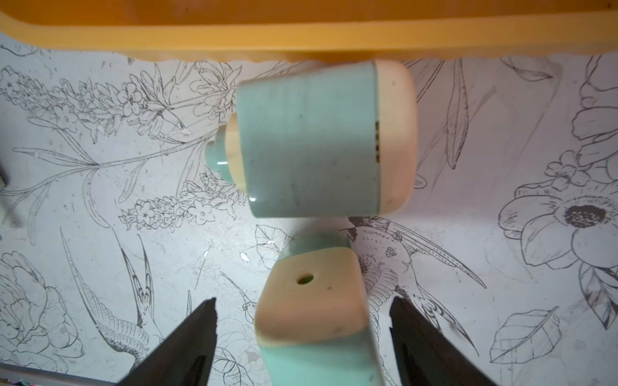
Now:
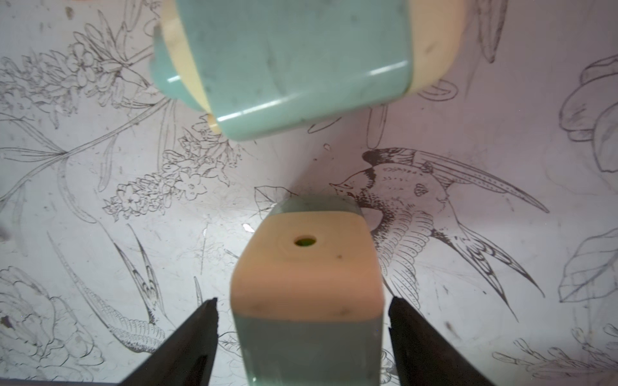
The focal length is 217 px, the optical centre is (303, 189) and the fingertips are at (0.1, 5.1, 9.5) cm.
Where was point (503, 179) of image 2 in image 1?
[454, 256]
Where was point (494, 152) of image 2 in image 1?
[449, 234]
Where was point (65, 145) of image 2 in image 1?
[98, 158]
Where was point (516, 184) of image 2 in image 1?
[464, 262]
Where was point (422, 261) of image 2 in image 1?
[385, 310]
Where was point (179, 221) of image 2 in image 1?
[185, 240]
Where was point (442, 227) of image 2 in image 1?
[404, 285]
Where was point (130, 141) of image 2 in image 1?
[157, 167]
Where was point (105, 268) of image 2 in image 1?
[107, 268]
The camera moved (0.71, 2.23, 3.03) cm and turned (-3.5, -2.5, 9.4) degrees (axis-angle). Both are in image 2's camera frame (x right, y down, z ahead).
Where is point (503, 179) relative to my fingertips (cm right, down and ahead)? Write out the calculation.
Same point in image 1: (454, 256)
Lens distortion: small, but non-square pixels can throw off triangulation
Depth ≈ 12.5 cm
Right of the camera = (x − centre x) × depth / focal length = (503 − 303) × 12.5 / 217 = 11.5 cm
Down from the camera = (y − centre y) × depth / focal length = (179 − 189) × 12.5 / 217 = -0.6 cm
From the fingertips = (right, down, depth) − fingertips = (11.5, -0.6, 12.5) − (0.1, 5.1, 9.5) = (11.4, -5.7, 3.0) cm
Between the fingers? no
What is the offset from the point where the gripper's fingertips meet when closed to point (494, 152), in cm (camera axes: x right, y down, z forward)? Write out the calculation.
Same point in image 1: (449, 234)
Lens distortion: small, but non-square pixels can throw off triangulation
Depth ≈ 12.2 cm
Right of the camera ≈ 10.7 cm
Down from the camera ≈ -1.9 cm
From the fingertips = (right, down, depth) − fingertips = (10.7, -1.9, 12.2) − (0.1, 5.1, 9.5) = (10.6, -7.0, 2.7) cm
Between the fingers? no
